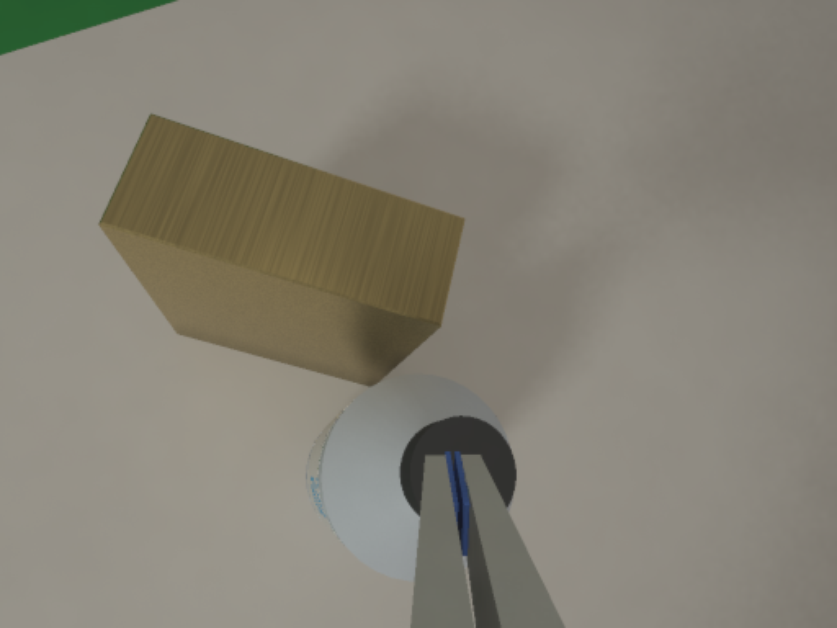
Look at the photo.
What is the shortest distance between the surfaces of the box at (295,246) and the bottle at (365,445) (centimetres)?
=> 1.0
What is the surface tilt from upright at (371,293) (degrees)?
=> 89
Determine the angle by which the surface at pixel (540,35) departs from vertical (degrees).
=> 90
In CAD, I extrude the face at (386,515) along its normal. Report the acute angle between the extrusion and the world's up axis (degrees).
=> 55
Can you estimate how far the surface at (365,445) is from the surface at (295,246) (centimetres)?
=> 6.6
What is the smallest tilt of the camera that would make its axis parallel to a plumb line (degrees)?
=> 21
